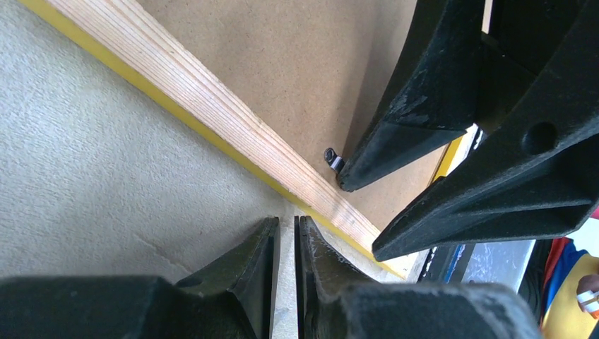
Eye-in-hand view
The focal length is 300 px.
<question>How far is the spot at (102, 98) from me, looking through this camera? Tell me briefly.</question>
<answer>Roughly 93 millimetres.</answer>
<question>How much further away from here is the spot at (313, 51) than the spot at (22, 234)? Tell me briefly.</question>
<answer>Close to 48 millimetres.</answer>
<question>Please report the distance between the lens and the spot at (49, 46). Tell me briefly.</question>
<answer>The camera is 82 millimetres from the spot at (49, 46).</answer>
